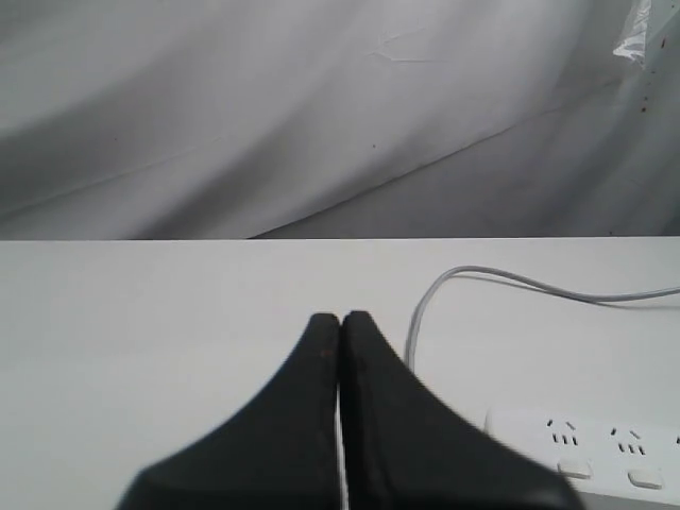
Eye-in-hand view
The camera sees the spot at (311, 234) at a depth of 40.8 inches.
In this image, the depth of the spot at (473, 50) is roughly 36.8 inches.
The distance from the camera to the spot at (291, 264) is 25.6 inches.
